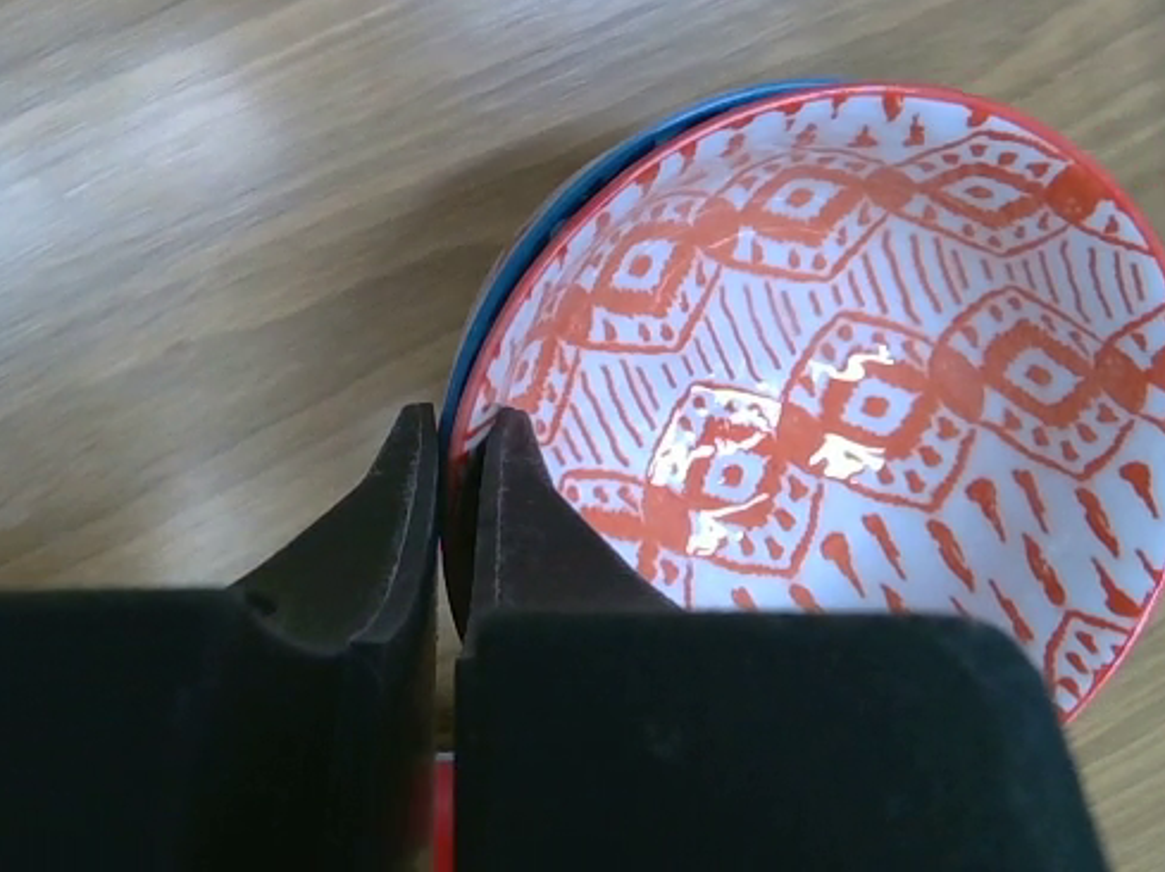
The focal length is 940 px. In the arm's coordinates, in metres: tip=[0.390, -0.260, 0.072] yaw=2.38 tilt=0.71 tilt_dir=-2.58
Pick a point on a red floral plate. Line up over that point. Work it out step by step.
Red floral plate: at (856, 351)
Where the gripper would land: (432, 355)
Gap right in the picture ≈ 0.074 m
Gap up in the picture ≈ 0.007 m
Picture right, in the arm's axes = (cos(yaw), sin(yaw)) = (cos(2.38), sin(2.38)) = (-0.724, 0.690)
Picture up, in the arm's axes = (-sin(yaw), cos(yaw)) = (-0.690, -0.724)
Move = gap right × picture right + gap up × picture up = 0.074 × (-0.724, 0.690) + 0.007 × (-0.690, -0.724) = (-0.058, 0.046) m
Target = tip + move = (0.390, -0.260) + (-0.058, 0.046) = (0.332, -0.214) m
Length of the move = √((-0.058)² + 0.046²) = 0.074 m
Already lined up (within 0.02 m)? 0.074 ≥ 0.02, so no
